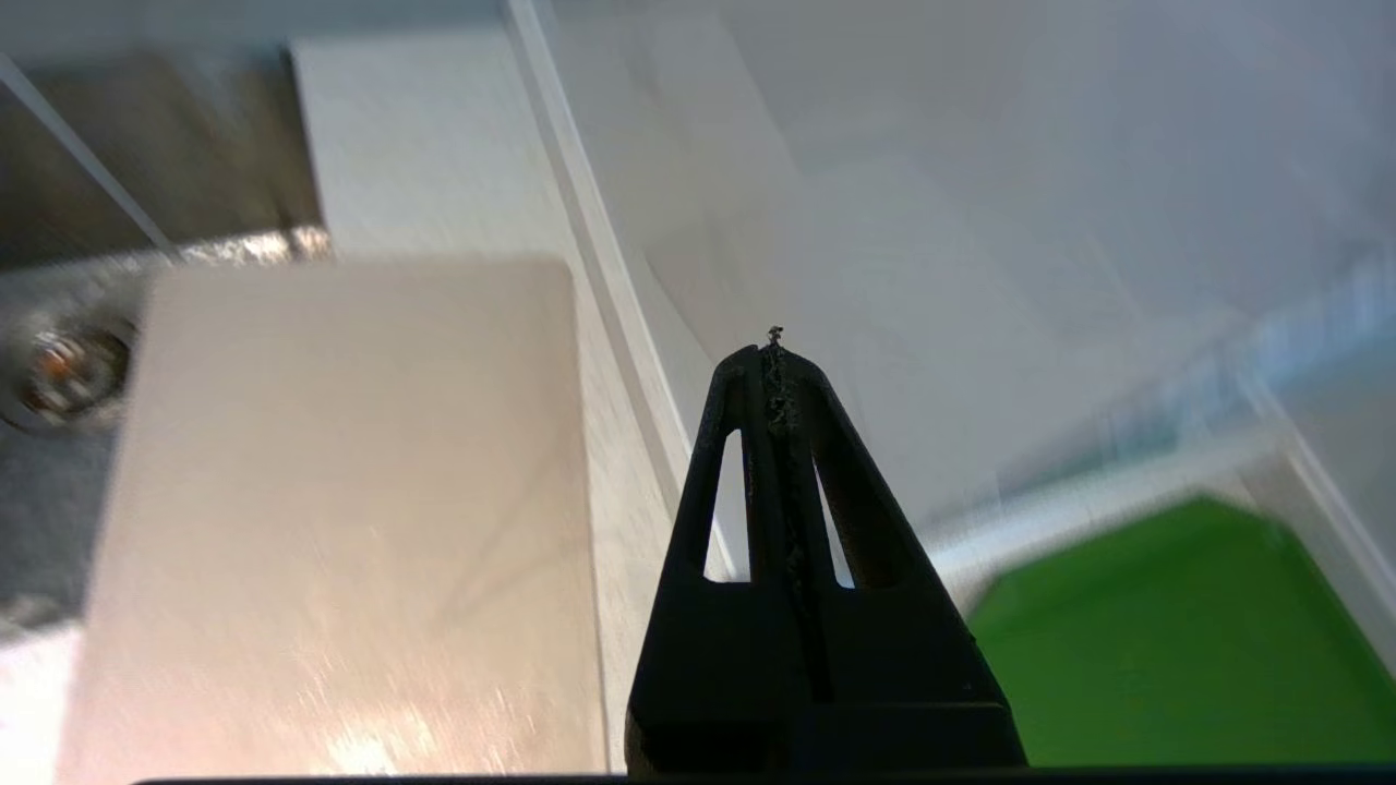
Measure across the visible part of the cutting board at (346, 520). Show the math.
Physical size ≈ 25.8 cm
Endpoints: (103, 528), (586, 514)
Size in the image = √((586 − 103)² + (528 − 514)²) = 483 px
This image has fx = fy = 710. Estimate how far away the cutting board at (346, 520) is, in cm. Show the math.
Distance = focal length × physical size ÷ size in the image = 710 × 25.8 ÷ 483 = 37.9 cm
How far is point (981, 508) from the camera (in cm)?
43.6
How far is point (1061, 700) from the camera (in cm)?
43.1
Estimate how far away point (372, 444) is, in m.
0.42
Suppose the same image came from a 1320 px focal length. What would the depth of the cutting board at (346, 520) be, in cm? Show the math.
Distance = focal length × physical size ÷ size in the image = 1320 × 25.8 ÷ 483 = 70.5 cm
